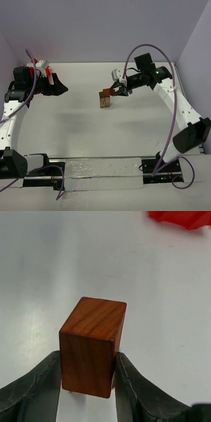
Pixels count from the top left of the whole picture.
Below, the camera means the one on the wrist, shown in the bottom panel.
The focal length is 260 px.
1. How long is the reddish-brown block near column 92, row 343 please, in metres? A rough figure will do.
My estimate is 0.06 m.
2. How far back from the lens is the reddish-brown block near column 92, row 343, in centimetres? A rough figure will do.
The depth is 13 cm.
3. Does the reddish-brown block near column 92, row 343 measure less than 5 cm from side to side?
Yes
